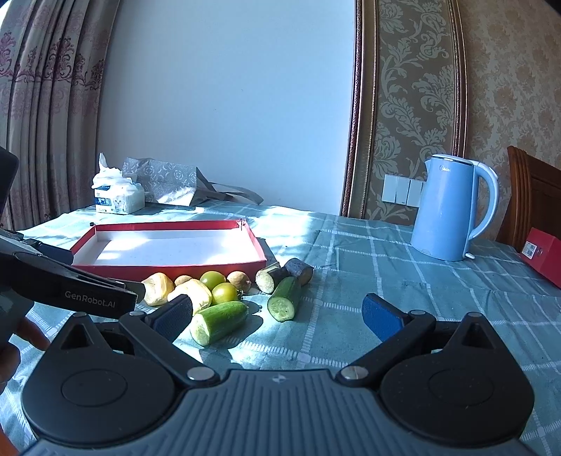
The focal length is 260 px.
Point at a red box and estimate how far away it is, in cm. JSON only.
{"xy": [119, 250], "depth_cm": 41.3}
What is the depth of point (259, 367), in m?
0.223
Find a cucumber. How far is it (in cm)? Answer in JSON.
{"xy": [283, 303], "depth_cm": 28.9}
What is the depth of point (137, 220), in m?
0.598
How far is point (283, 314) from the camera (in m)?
0.292
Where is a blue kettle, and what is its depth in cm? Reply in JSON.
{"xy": [443, 230], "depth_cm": 50.2}
